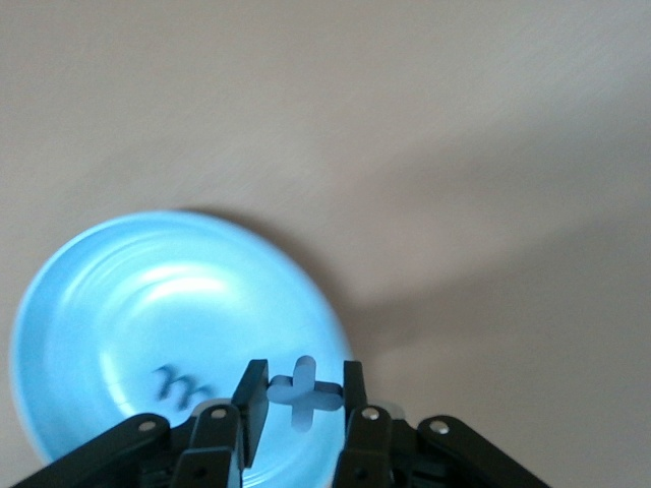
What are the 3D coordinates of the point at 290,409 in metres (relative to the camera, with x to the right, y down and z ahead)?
(-0.023, 0.096, 0.235)

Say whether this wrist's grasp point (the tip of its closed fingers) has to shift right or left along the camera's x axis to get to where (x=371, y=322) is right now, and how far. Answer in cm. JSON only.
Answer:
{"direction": "right", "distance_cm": 3.5}

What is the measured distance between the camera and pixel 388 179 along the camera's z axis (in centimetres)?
21.3

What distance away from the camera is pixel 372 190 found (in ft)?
0.705

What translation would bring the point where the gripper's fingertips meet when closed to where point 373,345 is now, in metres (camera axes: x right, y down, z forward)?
(0.036, -0.006, 0.063)

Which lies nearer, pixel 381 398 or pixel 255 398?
pixel 255 398

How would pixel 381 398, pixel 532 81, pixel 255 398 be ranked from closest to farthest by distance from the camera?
pixel 255 398, pixel 532 81, pixel 381 398

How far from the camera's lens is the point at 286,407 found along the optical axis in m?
0.235

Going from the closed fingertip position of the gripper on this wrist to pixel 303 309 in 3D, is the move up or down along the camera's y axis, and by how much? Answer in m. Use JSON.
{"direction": "up", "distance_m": 0.028}

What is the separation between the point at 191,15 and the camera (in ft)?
0.696

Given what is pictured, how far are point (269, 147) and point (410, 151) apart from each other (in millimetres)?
77

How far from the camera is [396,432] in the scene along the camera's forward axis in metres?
0.115

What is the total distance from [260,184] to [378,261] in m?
0.079

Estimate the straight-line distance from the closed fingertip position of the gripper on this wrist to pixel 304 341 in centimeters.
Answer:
6.2

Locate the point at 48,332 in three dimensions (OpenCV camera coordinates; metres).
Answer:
(-0.170, 0.051, 0.236)

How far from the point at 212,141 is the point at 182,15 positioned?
0.069 meters

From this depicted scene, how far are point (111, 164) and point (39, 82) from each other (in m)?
0.062

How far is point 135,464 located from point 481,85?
0.214 metres

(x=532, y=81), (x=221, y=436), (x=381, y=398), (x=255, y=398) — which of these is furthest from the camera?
(x=381, y=398)

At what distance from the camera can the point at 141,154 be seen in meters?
0.227

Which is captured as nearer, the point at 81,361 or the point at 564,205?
the point at 564,205

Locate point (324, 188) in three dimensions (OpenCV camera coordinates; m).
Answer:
(-0.002, -0.033, 0.218)

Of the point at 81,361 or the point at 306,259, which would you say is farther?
the point at 81,361

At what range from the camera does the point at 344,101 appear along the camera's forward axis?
210 millimetres

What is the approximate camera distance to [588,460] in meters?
0.224

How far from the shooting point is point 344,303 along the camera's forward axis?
22.6 centimetres

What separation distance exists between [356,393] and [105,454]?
2.91 inches
